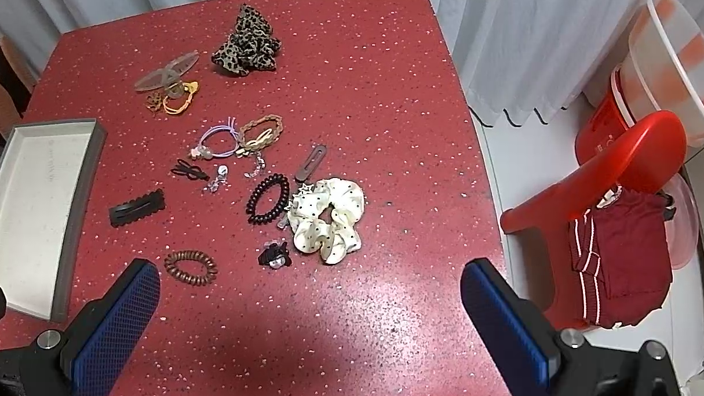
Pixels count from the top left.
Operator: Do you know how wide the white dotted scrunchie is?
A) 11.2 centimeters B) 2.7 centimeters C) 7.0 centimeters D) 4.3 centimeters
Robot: C) 7.0 centimeters
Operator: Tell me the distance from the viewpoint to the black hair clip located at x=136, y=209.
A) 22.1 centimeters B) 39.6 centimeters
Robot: B) 39.6 centimeters
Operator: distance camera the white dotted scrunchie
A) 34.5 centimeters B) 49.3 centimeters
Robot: A) 34.5 centimeters
